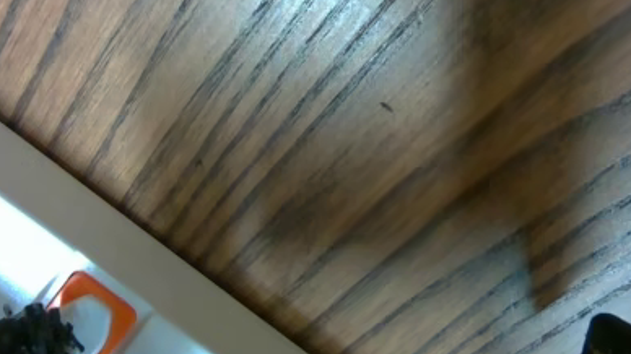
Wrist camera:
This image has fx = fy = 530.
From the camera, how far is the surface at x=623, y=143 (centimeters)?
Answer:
The camera is 9.4 cm from the surface at x=623, y=143.
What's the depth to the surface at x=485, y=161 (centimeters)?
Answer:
The depth is 10.0 cm.
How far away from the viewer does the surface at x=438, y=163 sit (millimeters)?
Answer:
It's about 102 mm away.
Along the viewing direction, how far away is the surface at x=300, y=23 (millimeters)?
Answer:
Around 96 mm.
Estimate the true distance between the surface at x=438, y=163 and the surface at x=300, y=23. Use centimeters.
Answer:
Around 3.7 cm, point to point.
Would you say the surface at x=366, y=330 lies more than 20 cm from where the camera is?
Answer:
No.
